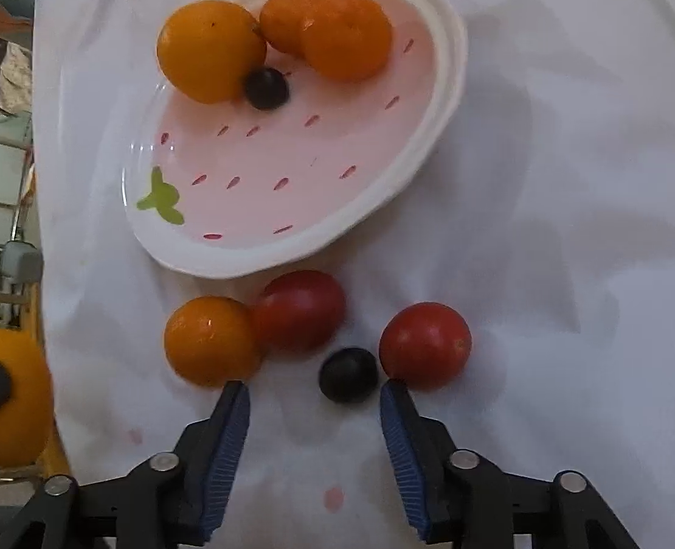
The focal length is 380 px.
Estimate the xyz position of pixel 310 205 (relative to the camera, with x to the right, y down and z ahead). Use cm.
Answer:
(-1.2, -3.0, 16.1)

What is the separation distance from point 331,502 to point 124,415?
13.8cm

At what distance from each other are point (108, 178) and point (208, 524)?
0.796ft

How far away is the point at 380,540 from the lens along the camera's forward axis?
11.1cm

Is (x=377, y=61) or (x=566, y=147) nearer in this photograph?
(x=566, y=147)

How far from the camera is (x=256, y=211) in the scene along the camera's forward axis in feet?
0.576

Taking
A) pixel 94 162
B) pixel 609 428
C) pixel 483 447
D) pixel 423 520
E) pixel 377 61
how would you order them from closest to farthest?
pixel 423 520, pixel 609 428, pixel 483 447, pixel 377 61, pixel 94 162

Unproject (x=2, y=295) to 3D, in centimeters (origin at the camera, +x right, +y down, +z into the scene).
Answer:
(-122.2, 5.5, 96.2)

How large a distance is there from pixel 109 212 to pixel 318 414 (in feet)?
0.615

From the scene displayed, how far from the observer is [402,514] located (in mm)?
112

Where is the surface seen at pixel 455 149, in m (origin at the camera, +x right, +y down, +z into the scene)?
(0.046, -0.049, 0.135)

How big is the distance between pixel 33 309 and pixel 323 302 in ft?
4.695

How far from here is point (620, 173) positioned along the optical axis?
0.102 m

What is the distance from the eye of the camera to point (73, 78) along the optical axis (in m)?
0.264

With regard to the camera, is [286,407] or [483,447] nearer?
[483,447]

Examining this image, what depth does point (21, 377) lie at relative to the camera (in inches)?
4.13

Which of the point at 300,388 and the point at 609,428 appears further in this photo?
the point at 300,388

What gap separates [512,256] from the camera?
11.9cm

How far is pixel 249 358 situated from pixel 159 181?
0.399 feet

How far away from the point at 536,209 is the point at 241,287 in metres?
0.127

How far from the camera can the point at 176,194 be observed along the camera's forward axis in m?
0.194

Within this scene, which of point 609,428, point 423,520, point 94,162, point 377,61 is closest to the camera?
point 423,520

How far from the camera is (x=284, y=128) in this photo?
182 millimetres
